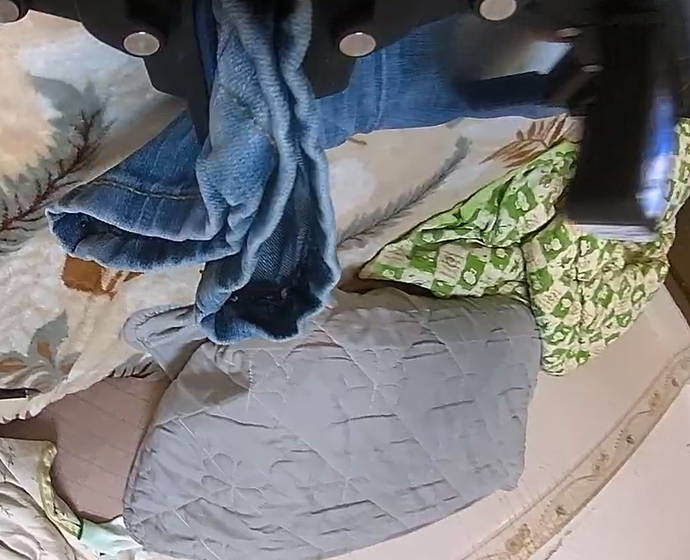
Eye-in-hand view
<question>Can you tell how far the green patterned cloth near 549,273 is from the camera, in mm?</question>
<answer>599</answer>
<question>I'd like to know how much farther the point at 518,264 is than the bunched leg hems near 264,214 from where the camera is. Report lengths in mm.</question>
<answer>521</answer>
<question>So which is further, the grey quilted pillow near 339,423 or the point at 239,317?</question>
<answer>grey quilted pillow near 339,423</answer>
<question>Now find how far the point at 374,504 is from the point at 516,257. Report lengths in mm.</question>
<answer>378</answer>
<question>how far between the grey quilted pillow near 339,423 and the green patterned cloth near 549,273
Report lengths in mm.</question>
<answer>353</answer>
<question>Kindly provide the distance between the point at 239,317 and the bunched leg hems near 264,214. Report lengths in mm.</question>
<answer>39</answer>
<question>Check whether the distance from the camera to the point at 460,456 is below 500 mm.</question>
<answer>no</answer>
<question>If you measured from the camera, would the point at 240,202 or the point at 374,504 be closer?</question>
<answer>point at 240,202</answer>
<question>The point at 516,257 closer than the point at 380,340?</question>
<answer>no</answer>
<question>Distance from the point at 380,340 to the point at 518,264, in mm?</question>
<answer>273</answer>
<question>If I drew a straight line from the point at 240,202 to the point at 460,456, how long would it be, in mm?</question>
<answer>600</answer>
